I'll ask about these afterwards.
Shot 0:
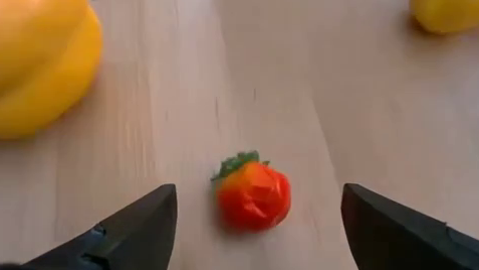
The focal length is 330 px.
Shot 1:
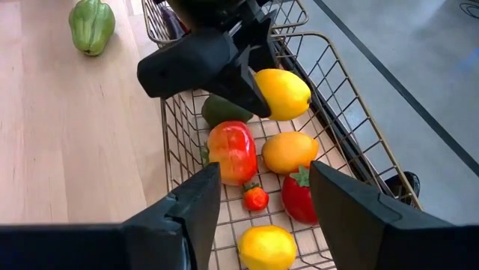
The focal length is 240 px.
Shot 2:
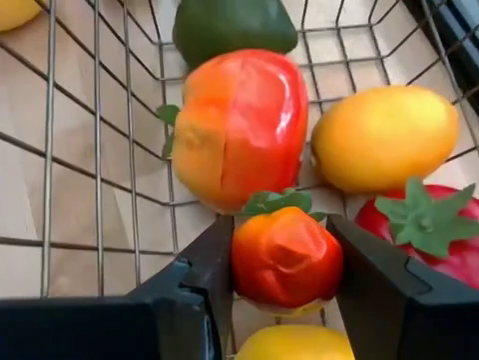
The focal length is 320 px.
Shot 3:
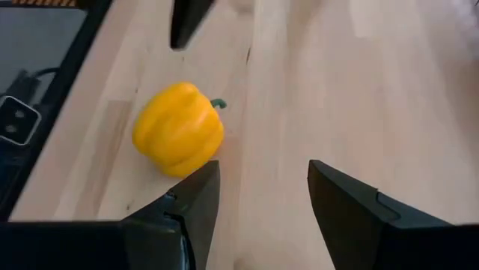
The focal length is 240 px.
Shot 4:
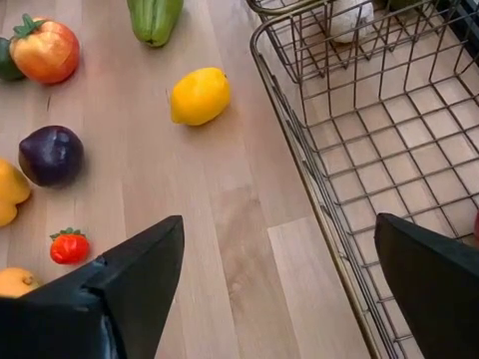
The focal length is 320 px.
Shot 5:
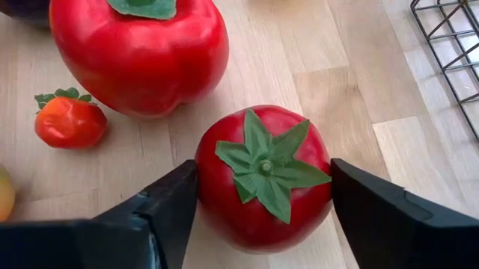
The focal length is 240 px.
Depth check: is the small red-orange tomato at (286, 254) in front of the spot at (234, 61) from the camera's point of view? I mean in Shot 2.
yes

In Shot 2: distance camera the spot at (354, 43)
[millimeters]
230

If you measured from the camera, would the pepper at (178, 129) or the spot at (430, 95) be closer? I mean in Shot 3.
pepper at (178, 129)

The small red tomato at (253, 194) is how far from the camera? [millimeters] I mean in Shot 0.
134

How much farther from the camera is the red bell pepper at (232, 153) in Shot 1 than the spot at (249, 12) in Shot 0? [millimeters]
64

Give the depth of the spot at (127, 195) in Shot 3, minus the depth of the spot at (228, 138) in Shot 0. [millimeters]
73

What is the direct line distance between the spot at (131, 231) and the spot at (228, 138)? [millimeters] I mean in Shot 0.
109

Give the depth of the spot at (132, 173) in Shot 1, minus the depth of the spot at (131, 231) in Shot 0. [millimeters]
266

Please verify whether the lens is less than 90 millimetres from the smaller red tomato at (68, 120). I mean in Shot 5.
no

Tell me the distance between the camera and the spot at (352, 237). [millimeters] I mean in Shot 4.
282

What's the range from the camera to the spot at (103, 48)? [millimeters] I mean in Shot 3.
344

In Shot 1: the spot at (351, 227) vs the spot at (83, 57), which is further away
spot at (83, 57)

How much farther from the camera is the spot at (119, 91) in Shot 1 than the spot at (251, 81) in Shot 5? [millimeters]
228

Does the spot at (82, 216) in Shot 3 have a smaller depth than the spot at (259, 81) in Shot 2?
no

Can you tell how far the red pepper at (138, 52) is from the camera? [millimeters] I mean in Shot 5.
98

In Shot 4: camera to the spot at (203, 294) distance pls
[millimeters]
293

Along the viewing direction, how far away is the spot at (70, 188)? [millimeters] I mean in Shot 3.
256

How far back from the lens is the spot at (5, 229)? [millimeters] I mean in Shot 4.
372

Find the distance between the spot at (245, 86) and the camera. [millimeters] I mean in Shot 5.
174

